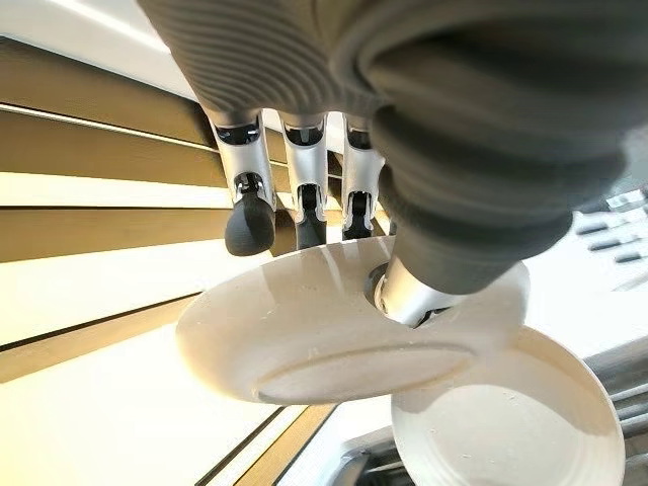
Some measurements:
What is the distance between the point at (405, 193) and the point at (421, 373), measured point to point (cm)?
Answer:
~15.5 cm
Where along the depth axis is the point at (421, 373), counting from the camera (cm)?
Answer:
~19.3 cm
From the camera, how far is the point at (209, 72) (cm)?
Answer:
~7.9 cm
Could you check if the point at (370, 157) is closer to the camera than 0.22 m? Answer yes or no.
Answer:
Yes
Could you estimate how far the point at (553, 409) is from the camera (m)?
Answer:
~0.313 m
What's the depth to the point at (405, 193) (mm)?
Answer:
~66 mm
